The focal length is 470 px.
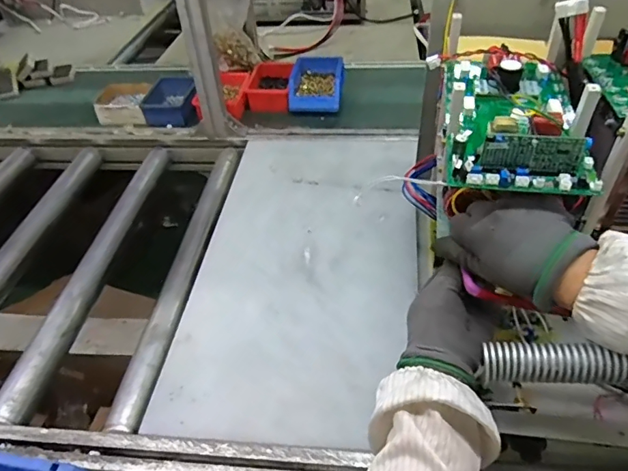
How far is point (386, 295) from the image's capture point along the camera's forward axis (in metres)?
0.637

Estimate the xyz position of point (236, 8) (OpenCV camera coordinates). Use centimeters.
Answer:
(-17.1, -50.1, 104.9)

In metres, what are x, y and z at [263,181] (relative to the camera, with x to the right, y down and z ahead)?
(-0.086, -0.093, 0.817)

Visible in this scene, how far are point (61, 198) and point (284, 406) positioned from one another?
2.085ft

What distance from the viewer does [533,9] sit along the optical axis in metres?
0.594

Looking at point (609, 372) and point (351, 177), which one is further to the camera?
point (351, 177)

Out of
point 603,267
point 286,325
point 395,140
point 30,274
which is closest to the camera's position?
point 603,267

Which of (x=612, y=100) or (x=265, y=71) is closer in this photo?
(x=612, y=100)

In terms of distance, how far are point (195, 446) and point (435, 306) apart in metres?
0.289

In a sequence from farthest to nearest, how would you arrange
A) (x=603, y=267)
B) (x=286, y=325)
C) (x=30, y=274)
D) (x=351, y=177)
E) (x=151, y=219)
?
(x=151, y=219) > (x=30, y=274) > (x=351, y=177) > (x=286, y=325) > (x=603, y=267)

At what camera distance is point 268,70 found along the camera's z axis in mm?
1072

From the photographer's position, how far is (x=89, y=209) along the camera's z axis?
1558 millimetres

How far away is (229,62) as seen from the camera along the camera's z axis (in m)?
1.050

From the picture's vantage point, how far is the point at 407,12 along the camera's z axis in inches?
56.24

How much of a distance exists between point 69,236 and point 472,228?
1.428 metres

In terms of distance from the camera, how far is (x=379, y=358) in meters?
0.562

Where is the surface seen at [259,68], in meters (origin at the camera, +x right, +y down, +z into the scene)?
(-0.124, -0.376, 1.069)

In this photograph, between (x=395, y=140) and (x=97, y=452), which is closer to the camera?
(x=97, y=452)

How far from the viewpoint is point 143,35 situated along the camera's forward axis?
4.473ft

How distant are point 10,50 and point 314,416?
158.4cm

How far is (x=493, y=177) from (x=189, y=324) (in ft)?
1.317

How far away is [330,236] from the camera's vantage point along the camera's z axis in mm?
723

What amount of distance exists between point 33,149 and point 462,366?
96.4 cm
